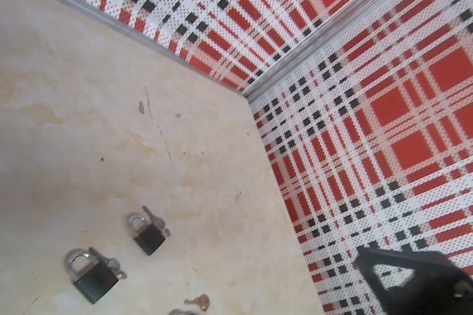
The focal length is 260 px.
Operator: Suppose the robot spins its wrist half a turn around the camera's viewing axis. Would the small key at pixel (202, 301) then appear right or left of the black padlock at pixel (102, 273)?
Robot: left
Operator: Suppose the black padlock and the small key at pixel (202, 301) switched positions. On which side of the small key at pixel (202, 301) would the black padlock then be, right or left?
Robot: right
